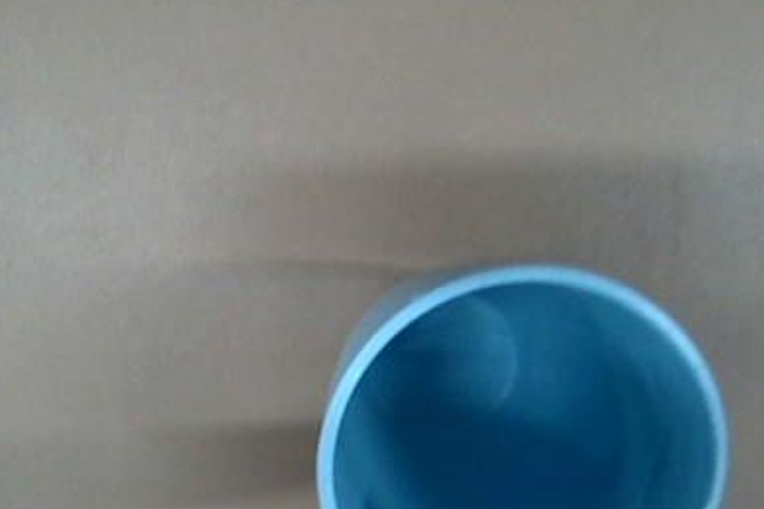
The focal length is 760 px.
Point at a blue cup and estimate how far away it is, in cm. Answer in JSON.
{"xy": [525, 412], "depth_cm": 23.2}
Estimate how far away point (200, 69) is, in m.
0.22
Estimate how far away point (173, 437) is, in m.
0.24
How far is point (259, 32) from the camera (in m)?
0.22
